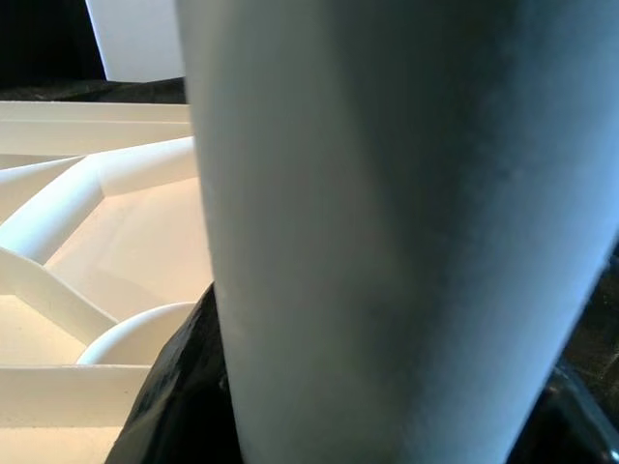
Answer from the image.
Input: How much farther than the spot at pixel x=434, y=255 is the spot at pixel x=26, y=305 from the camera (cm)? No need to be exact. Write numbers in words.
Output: thirteen centimetres
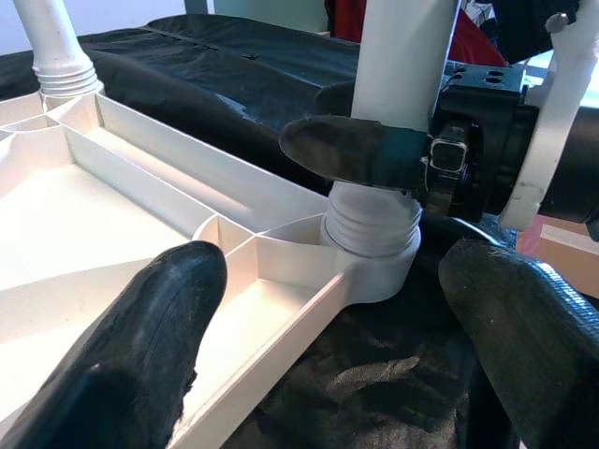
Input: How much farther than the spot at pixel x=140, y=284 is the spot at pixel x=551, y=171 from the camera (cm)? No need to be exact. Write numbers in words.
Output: five centimetres
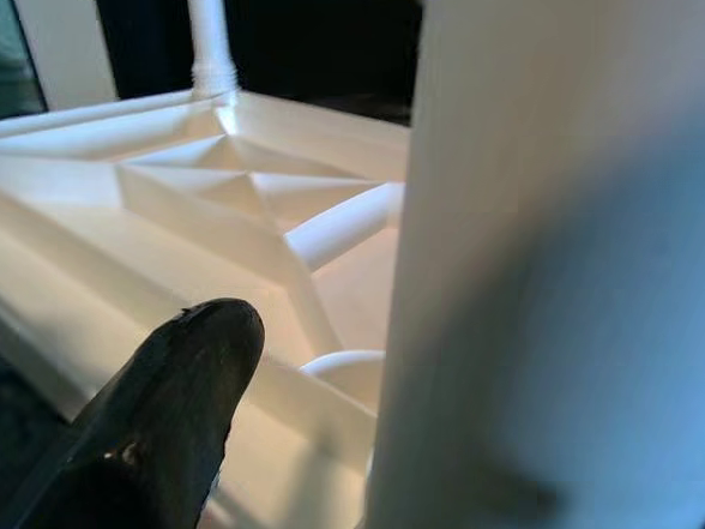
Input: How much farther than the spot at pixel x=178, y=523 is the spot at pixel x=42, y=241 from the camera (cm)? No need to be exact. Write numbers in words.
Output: nineteen centimetres
